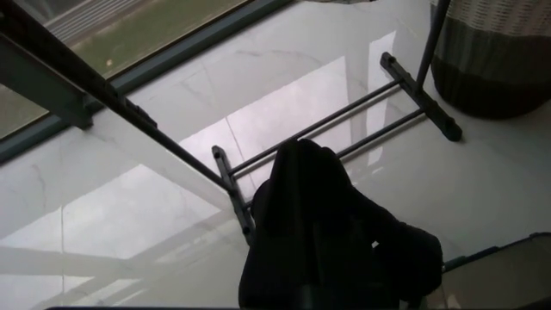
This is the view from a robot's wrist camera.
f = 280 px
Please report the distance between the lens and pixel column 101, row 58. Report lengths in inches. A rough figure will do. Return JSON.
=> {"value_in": 50}
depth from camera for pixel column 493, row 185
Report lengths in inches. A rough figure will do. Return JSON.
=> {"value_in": 31}
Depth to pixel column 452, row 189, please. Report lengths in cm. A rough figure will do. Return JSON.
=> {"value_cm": 82}
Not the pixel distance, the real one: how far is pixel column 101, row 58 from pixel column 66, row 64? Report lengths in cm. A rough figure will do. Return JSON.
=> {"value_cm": 101}
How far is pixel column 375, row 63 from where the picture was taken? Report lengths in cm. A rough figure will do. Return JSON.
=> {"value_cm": 107}
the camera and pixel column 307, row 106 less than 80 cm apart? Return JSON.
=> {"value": false}
